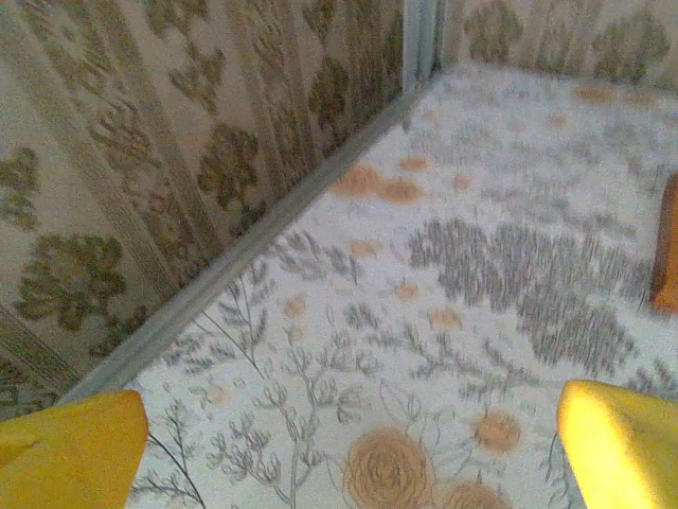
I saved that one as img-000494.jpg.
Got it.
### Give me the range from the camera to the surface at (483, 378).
Its depth is about 213 mm.

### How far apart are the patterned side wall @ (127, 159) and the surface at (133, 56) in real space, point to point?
About 61 mm apart.

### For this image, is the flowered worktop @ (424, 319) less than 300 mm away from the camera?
Yes

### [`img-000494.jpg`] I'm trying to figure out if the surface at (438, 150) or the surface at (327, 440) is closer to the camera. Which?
Closer: the surface at (327, 440)

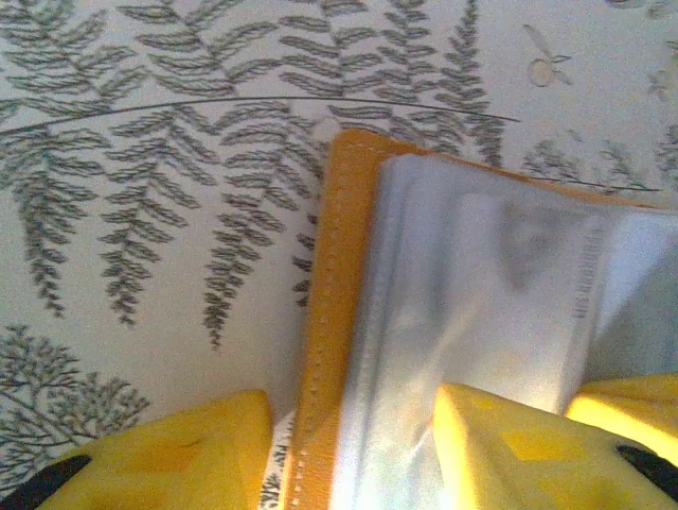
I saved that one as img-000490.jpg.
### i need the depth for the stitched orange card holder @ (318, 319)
It's roughly 95 mm from the lens.

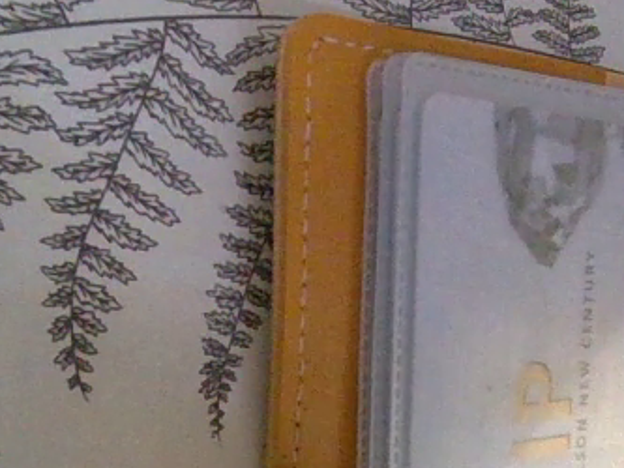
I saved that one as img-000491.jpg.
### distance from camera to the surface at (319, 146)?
93 mm.

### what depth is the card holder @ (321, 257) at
About 92 mm.

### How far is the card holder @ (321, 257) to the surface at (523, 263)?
Looks like 30 mm.

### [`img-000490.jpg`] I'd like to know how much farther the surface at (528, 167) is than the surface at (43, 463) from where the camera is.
Just about 38 mm.

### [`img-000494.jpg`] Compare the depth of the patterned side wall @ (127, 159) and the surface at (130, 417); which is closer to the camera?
Closer: the surface at (130, 417)

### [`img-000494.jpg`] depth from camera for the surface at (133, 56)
Approximately 241 mm.

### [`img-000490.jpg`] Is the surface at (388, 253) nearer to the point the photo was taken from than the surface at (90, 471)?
No

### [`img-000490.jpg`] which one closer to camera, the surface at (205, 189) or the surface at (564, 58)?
That's the surface at (205, 189).

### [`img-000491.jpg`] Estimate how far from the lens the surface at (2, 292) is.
Roughly 79 mm from the viewpoint.

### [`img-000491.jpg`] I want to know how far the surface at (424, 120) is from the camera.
94 mm or so.

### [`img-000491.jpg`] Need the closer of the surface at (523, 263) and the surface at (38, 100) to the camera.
The surface at (38, 100) is closest.

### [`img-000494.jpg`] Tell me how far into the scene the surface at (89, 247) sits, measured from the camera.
I'd say 259 mm.

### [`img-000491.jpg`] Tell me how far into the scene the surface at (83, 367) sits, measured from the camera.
It's 83 mm away.

